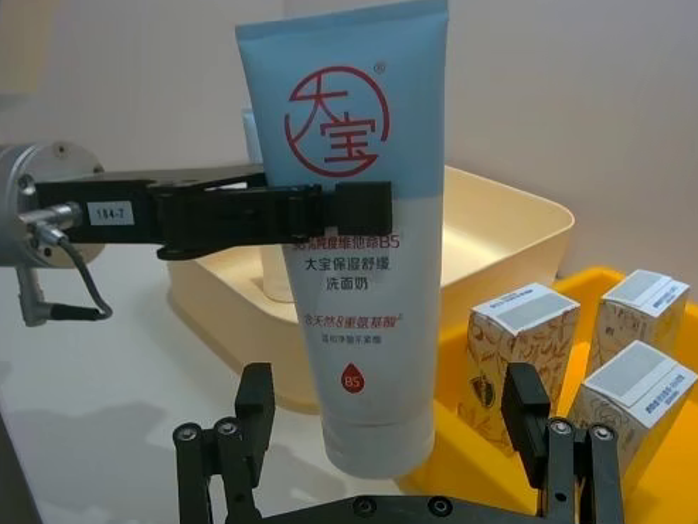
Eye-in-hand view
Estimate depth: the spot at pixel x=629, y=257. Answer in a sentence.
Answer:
The camera is separated from the spot at pixel x=629, y=257 by 525 mm.
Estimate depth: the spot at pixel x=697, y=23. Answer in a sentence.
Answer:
The camera is separated from the spot at pixel x=697, y=23 by 427 mm.
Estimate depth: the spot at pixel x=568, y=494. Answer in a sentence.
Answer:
The camera is separated from the spot at pixel x=568, y=494 by 129 mm.
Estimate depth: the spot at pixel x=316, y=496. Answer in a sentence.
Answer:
The camera is separated from the spot at pixel x=316, y=496 by 332 mm.
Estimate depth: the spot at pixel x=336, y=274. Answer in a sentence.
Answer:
The camera is separated from the spot at pixel x=336, y=274 by 202 mm.
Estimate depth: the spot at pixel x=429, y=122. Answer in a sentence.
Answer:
The camera is separated from the spot at pixel x=429, y=122 by 187 mm.
